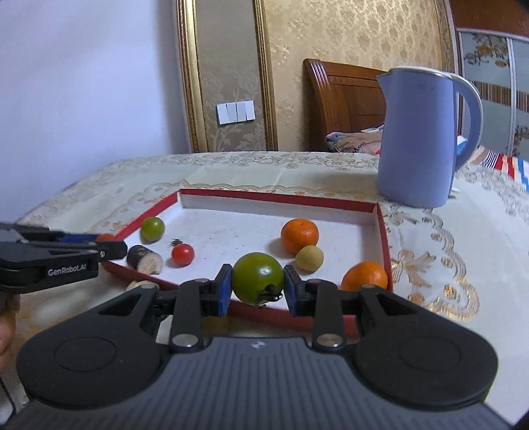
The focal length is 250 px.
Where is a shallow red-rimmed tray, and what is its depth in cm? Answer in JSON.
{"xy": [224, 226], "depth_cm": 35.3}
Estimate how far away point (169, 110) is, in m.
0.983
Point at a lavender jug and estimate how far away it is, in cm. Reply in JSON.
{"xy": [419, 161], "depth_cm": 33.0}
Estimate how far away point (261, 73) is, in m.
1.010
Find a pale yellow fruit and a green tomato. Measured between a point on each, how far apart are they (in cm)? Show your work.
Pale yellow fruit: at (309, 259), depth ≈ 24.4 cm
Green tomato: at (258, 278), depth ≈ 12.7 cm
Gap across the image ≈ 5.4 cm
Depth gap = 24.4 − 12.7 = 11.7 cm
Total distance = √(gap across the image² + depth gap²) = √(5.4² + 11.7²) = 12.9 cm
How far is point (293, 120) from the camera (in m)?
1.217
